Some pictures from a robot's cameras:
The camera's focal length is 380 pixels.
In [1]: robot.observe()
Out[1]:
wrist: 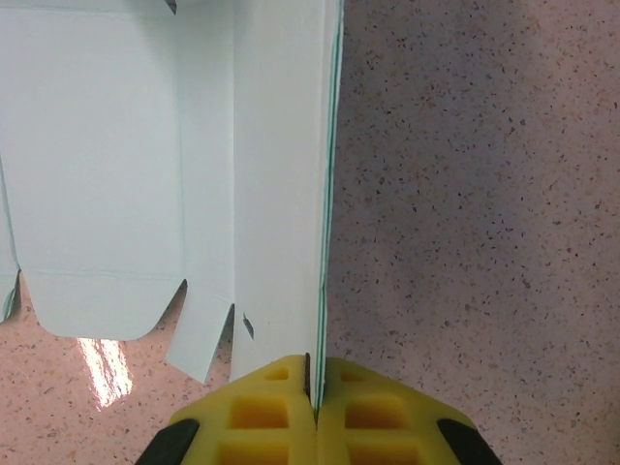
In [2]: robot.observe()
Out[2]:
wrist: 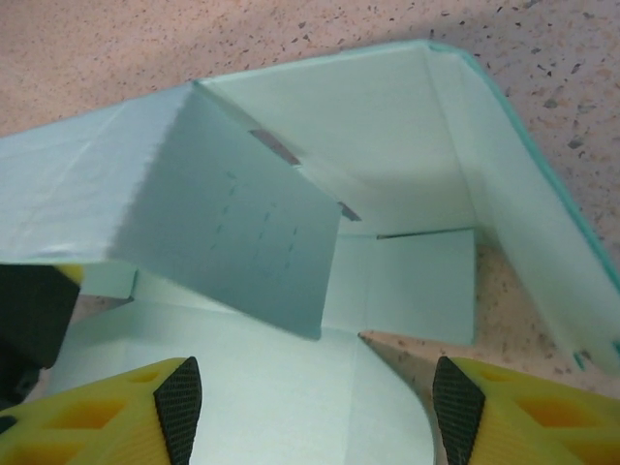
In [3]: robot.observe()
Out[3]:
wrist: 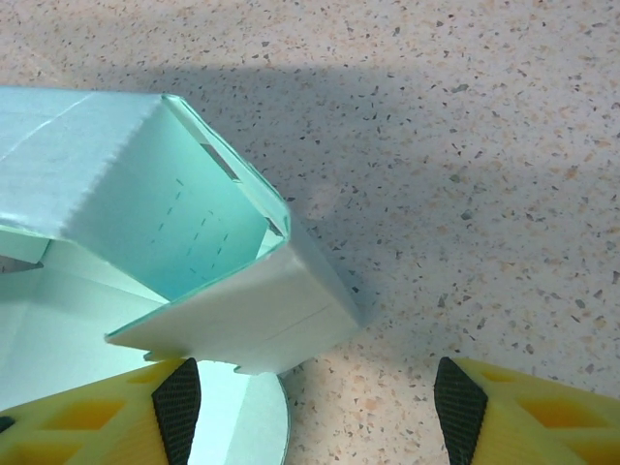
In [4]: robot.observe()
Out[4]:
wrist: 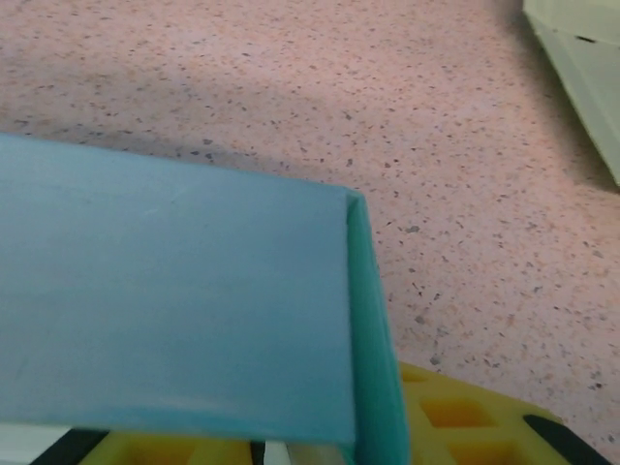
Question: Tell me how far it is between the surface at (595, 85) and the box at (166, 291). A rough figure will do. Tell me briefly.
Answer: 30 cm

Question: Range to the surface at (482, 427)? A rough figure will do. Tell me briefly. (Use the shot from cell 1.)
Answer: It's about 25 cm away.

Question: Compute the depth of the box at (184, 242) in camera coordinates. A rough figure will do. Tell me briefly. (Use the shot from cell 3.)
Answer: 9 cm or so.

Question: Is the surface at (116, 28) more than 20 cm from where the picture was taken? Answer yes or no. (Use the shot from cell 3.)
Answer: yes

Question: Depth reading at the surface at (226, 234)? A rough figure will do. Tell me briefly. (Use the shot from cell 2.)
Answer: About 7 cm.

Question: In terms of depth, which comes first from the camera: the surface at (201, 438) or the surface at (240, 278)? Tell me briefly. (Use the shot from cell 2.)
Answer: the surface at (240, 278)

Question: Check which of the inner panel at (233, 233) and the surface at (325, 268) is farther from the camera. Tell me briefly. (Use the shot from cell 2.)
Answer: The surface at (325, 268) is farther.

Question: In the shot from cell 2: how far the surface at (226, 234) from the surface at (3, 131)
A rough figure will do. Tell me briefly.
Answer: Straight line: 42 cm.

